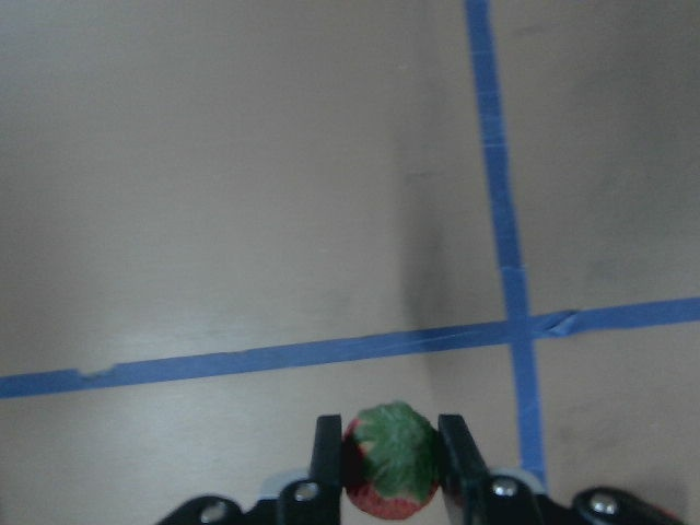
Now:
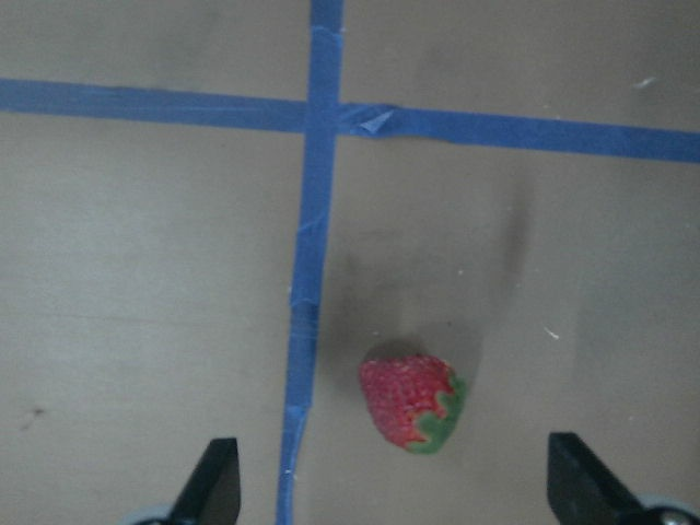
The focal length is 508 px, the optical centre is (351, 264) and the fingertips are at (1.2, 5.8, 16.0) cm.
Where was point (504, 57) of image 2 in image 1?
[650, 260]
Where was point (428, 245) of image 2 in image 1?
[623, 408]
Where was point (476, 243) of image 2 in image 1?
[661, 400]
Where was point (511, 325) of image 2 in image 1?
out of view
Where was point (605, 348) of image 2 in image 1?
out of view
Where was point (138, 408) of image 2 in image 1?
out of view
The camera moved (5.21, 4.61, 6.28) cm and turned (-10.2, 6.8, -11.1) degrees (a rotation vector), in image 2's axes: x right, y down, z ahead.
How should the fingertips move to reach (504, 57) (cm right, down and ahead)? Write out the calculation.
Same point in image 1: (650, 260)
Lens distortion: small
Corrected for the turn = (650, 260) rotated by (10.2, -6.8, 11.1) degrees = (580, 221)
Shift in y = 221 − 57 = 164 px
Pixels from centre = 221 − 264 = -43 px
Depth = (focal length × move down − pixels from centre × move ahead) / shift = (508 × 4.61 − (-43) × 6.28) / 164 = (2341.88 − (-270.04)) / 164 = 2611.92 / 164 = 15.9 cm
Right of the camera = (x − centre x) × depth / focal length = (504 − 351) × 15.9 / 508 = 4.8 cm
Down from the camera = (y − centre y) × depth / focal length = (57 − 264) × 15.9 / 508 = -6.5 cm
Offset = (right, down, depth) − fingertips = (4.8, -6.5, 15.9) − (1.2, 5.8, 16.0) = (3.6, -12.3, -0.1) cm
Would the fingertips close on that exact spot? no
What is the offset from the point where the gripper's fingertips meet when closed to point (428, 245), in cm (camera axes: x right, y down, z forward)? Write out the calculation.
Same point in image 1: (623, 408)
Lens distortion: small
Corrected for the turn = (623, 408) rotated by (10.2, -6.8, 11.1) degrees = (520, 349)
Shift in y = 349 − 245 = 104 px
Pixels from centre = 349 − 264 = 85 px
Depth = (focal length × move down − pixels from centre × move ahead) / shift = (508 × 4.61 − 85 × 6.28) / 104 = (2341.88 − 533.8) / 104 = 1808.08 / 104 = 17.4 cm
Right of the camera = (x − centre x) × depth / focal length = (428 − 351) × 17.4 / 508 = 2.6 cm
Down from the camera = (y − centre y) × depth / focal length = (245 − 264) × 17.4 / 508 = -0.7 cm
Offset = (right, down, depth) − fingertips = (2.6, -0.7, 17.4) − (1.2, 5.8, 16.0) = (1.4, -6.5, 1.4) cm
Would the fingertips close on that exact spot? no
